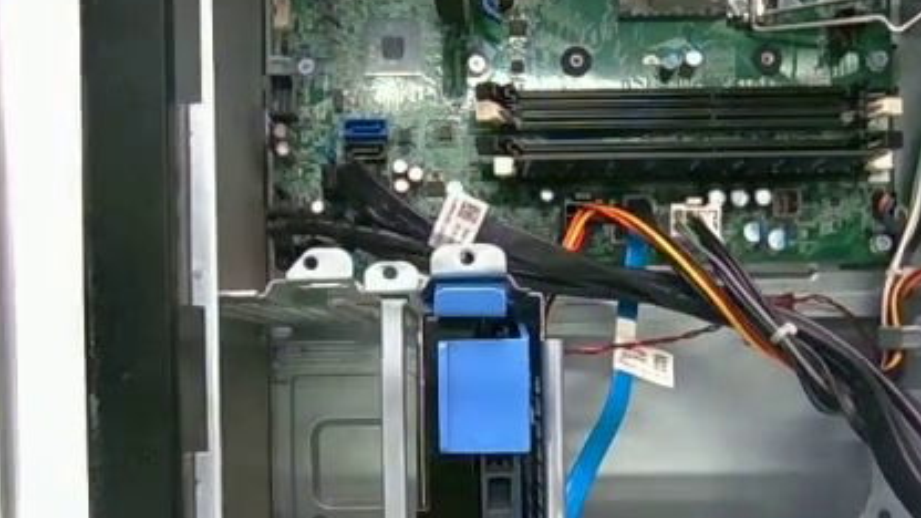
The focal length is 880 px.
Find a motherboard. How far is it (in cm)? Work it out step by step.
Position in the image: (510, 27)
Endpoints: (271, 46), (893, 46)
Apparent size = 893 - 271 = 622 px
True size ≈ 24.6 cm
Depth = focal length * true size / apparent size = 880 * 24.6 / 622 = 34.8 cm
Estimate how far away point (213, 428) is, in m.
0.193
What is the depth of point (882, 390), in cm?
27.1
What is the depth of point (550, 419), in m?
0.215
